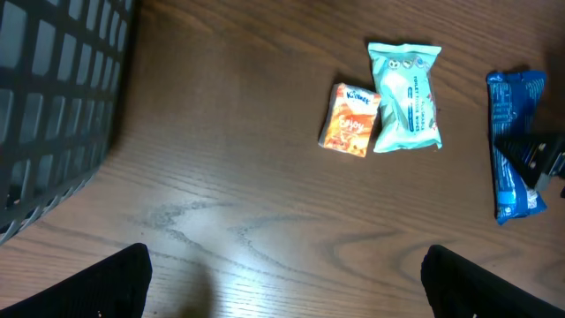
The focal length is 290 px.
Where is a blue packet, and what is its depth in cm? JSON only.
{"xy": [515, 88], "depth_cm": 35.6}
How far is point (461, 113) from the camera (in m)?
0.368
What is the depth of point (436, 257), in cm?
8.8
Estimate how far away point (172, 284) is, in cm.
33.6
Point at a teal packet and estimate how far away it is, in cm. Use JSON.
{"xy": [403, 62], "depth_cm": 31.0}
